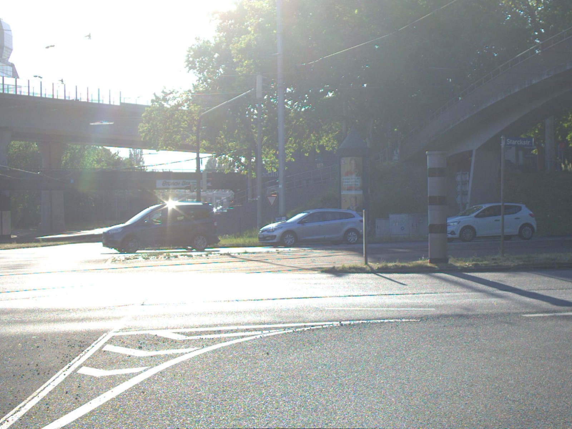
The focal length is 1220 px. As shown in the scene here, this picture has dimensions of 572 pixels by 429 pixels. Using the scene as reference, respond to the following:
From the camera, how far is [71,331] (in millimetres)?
14753

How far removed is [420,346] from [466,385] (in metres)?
2.62

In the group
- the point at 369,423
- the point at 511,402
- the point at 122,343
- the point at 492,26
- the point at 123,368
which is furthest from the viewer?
the point at 492,26

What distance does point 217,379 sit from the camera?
10700 mm

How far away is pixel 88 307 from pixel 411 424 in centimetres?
1007

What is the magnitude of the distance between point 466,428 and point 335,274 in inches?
668

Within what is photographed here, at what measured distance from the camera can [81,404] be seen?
9.42 metres

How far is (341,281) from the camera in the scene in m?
23.1

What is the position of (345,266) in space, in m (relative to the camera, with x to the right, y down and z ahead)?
(1.36, 1.18, 27.78)

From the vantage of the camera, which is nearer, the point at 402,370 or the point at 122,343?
the point at 402,370

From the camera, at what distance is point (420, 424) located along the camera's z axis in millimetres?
8533

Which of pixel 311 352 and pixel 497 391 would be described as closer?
pixel 497 391

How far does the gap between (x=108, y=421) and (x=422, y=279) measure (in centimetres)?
1563

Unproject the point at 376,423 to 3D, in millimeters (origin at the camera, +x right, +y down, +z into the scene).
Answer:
(637, 1458, 8619)

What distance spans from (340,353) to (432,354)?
928 millimetres

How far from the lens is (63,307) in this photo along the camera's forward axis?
58.6ft

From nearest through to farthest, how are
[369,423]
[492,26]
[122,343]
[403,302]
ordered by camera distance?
[369,423], [122,343], [403,302], [492,26]

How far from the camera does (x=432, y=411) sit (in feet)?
29.9

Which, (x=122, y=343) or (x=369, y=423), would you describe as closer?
(x=369, y=423)

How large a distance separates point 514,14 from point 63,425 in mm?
62255

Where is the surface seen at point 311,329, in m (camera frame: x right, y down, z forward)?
(0.30, 1.37, 14.71)

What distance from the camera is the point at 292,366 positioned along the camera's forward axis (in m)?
11.5

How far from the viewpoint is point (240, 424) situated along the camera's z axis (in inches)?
335
